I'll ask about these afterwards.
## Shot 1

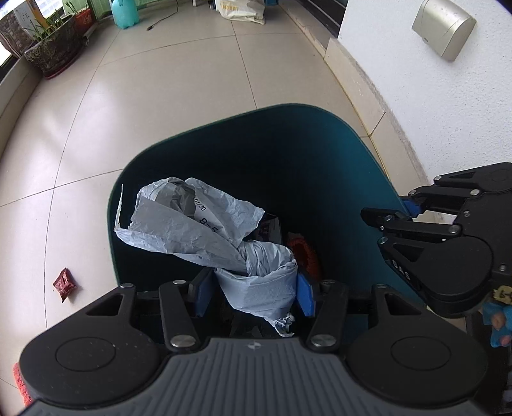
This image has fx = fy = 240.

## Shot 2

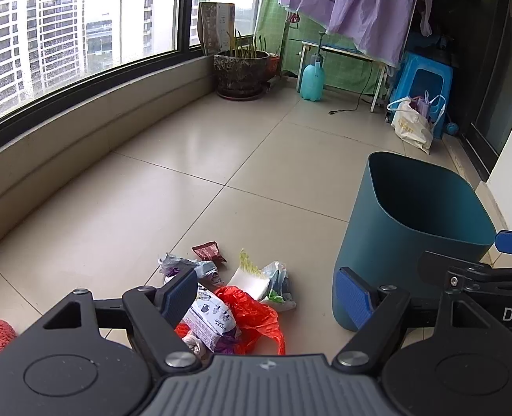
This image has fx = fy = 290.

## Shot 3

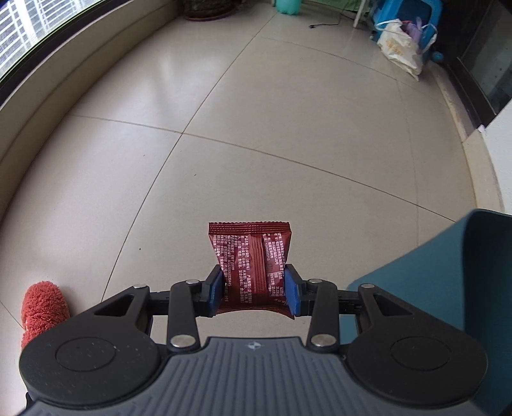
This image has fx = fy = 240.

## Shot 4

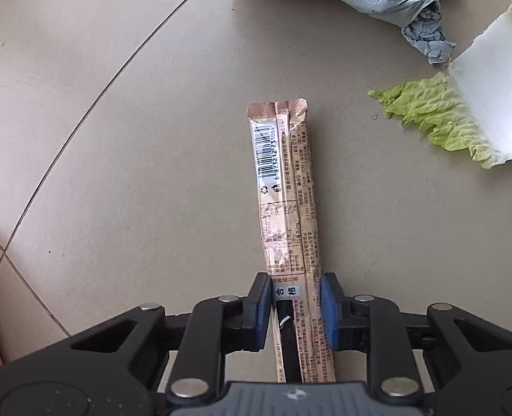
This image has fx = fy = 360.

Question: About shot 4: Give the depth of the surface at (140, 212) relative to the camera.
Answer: 19.0 centimetres

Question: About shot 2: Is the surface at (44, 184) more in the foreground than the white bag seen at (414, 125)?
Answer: Yes

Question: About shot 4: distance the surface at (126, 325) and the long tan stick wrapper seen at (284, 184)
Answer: 8.6 centimetres

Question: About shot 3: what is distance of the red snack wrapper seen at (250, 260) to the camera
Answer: 12.9 centimetres

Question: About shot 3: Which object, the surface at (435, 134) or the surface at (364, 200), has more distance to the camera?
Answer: The surface at (435, 134)

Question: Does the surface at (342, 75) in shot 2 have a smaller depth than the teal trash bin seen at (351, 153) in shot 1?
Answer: No

